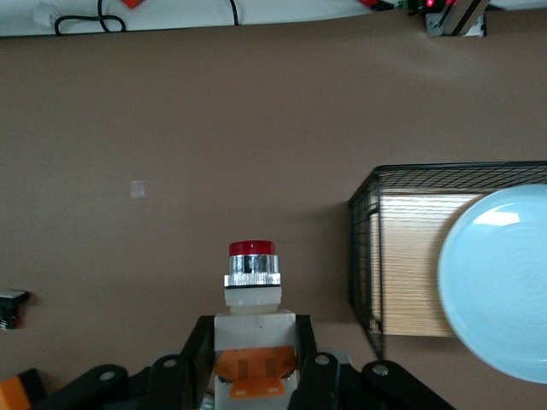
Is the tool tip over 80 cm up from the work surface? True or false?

False

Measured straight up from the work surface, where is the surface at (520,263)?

Its height is 16.9 cm.

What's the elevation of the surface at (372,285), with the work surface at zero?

Its height is 18.2 cm.

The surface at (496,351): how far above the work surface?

Its height is 17.8 cm.

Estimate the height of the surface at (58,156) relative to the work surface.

It's 0.0 cm up.

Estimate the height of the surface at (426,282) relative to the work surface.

It's 16.4 cm up.

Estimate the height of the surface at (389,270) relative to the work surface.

It's 16.3 cm up.

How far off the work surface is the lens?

The camera is at 51.9 cm.

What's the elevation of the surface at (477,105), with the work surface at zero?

Its height is 0.0 cm.

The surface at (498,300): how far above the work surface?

Its height is 16.9 cm.

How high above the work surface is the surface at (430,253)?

Its height is 16.3 cm.

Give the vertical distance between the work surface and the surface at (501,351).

Its height is 17.7 cm.

